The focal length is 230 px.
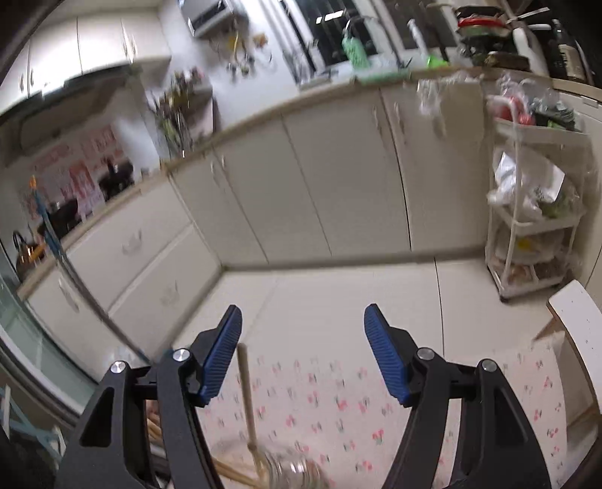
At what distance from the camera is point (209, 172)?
1001 millimetres

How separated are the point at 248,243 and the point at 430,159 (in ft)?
3.166

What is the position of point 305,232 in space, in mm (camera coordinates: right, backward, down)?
(14, -1062, -90)

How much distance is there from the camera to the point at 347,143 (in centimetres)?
74.0

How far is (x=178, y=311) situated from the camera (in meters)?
1.097

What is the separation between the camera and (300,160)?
0.843 m

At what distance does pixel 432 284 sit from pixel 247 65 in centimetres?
156.3

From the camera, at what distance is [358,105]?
0.636 meters

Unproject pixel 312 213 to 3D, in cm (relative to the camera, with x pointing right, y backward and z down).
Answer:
(4.0, -98.3, -16.6)

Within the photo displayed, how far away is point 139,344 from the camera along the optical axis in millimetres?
845

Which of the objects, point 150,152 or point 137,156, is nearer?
point 137,156

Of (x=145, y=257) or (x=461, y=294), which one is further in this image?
(x=145, y=257)

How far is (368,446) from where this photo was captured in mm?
182

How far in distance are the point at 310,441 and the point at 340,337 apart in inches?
24.24

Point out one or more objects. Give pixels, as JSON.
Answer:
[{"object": "jar", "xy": [294, 470]}, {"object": "white rack", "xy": [544, 225]}]

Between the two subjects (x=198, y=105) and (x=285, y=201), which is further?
(x=198, y=105)

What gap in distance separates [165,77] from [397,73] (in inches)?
66.92

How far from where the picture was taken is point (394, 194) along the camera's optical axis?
799mm
